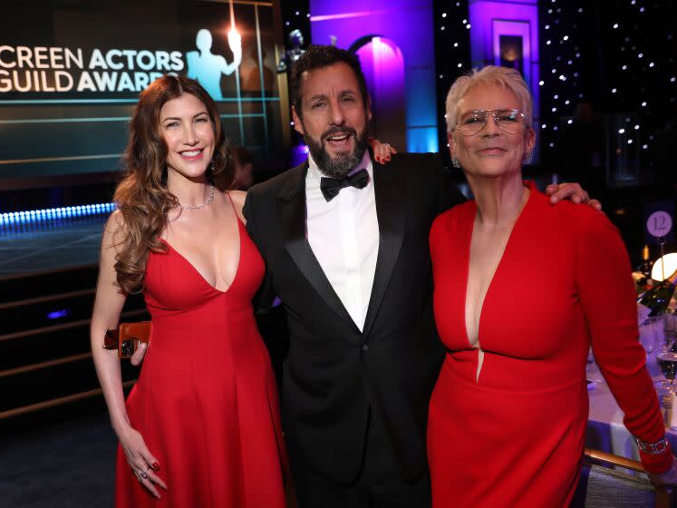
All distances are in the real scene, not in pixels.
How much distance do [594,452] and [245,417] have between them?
3.47 feet

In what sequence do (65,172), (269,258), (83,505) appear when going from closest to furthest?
1. (269,258)
2. (83,505)
3. (65,172)

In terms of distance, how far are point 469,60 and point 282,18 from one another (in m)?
3.27

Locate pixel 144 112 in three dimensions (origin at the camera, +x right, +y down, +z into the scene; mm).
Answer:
(-615, -450, 2136)

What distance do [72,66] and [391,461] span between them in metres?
8.37

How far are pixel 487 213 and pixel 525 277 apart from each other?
22 centimetres

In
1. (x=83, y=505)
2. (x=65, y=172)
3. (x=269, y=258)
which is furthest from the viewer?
(x=65, y=172)

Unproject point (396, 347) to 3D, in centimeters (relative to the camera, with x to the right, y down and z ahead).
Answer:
(16, 27, 190)

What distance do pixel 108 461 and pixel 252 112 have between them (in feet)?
23.3

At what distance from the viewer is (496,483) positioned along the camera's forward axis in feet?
5.36

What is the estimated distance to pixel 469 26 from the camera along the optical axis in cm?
1036

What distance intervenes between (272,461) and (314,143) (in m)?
1.00

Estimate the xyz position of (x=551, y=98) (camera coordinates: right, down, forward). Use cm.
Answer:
(359, -262, 1128)

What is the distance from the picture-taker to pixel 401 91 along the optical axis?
10.3 meters

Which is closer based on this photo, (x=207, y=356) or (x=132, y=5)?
(x=207, y=356)

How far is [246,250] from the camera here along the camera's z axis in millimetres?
2178

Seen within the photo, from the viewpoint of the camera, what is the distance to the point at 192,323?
2.10 metres

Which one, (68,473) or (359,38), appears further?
(359,38)

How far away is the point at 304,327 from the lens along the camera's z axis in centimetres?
196

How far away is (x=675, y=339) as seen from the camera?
2.27 m

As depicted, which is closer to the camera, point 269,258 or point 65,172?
point 269,258

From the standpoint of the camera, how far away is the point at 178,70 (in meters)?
9.67

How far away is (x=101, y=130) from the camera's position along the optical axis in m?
9.22
